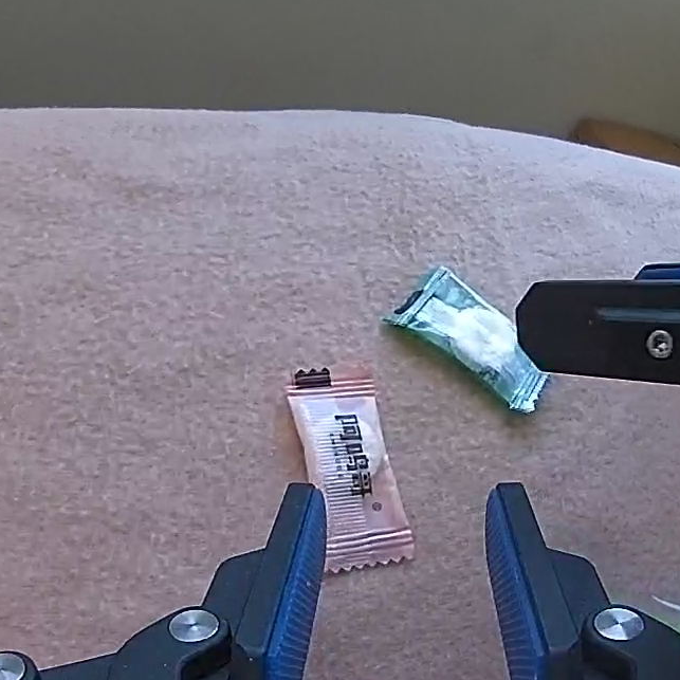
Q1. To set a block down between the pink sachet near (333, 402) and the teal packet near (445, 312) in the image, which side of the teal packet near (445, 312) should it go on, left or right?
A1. left

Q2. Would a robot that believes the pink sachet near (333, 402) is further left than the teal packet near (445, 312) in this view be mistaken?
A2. no

